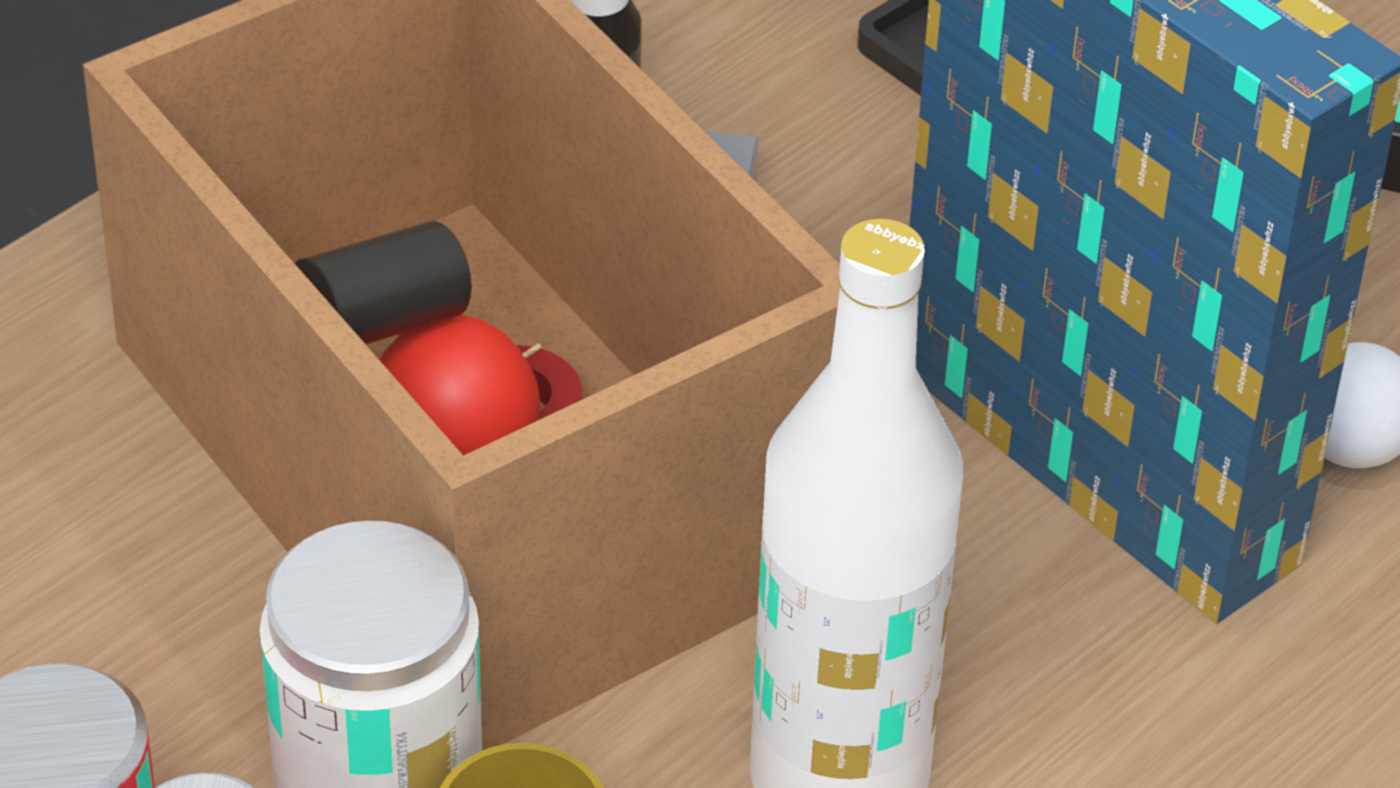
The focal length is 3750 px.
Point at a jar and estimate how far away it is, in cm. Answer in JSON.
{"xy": [370, 660], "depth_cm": 142.5}
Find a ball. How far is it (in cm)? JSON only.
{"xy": [1366, 408], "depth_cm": 166.4}
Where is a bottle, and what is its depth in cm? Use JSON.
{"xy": [857, 546], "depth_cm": 142.0}
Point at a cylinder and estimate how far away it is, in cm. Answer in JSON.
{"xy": [394, 280], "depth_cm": 158.8}
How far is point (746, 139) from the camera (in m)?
1.806
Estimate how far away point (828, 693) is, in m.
1.483
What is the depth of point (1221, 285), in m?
1.518
